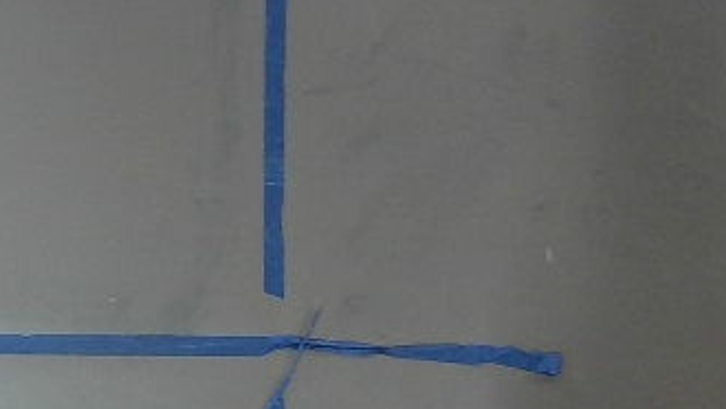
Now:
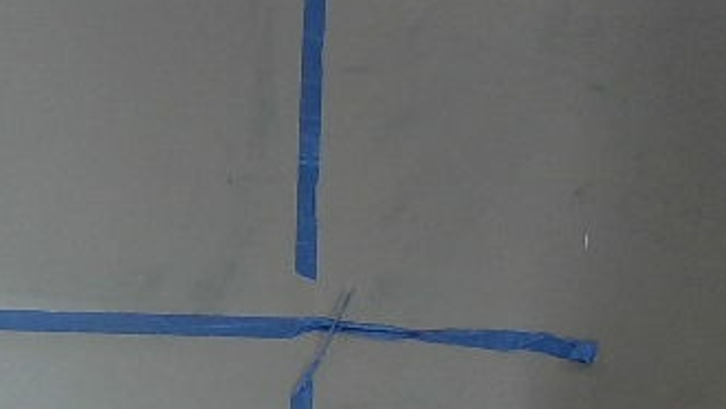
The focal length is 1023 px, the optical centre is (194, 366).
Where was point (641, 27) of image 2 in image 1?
[598, 44]
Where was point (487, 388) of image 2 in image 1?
[456, 401]
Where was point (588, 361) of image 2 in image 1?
[554, 374]
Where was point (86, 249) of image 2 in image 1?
[58, 273]
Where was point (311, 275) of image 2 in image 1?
[279, 294]
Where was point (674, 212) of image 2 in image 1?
[635, 224]
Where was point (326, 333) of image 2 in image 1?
[296, 350]
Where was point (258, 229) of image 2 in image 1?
[226, 250]
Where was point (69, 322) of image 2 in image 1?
[43, 344]
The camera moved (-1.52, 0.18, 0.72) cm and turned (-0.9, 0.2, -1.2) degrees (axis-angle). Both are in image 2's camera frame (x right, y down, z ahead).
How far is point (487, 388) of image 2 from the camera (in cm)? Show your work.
In image 1: (456, 401)
Lens distortion: small
Without the rotation = (456, 401) rotated by (0.9, -0.2, 1.2) degrees = (451, 390)
Parallax in x = 451 - 487 = -36 px
Pixels from centre = 451 - 194 = 257 px
Depth = (focal length * move right - pixels from centre * move ahead) / parallax = (1023 * (-1.52) - 257 * 0.72) / (-36) = (-1554.96 - 185.04) / (-36) = -1740 / (-36) = 48.3 cm
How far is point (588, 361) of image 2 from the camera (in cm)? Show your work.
In image 1: (554, 374)
Lens distortion: small
Without the rotation = (554, 374) rotated by (0.9, -0.2, 1.2) degrees = (550, 365)
Parallax in x = 550 - 588 = -38 px
Pixels from centre = 550 - 194 = 356 px
Depth = (focal length * move right - pixels from centre * move ahead) / parallax = (1023 * (-1.52) - 356 * 0.72) / (-38) = (-1554.96 - 256.32) / (-38) = -1811.28 / (-38) = 47.7 cm
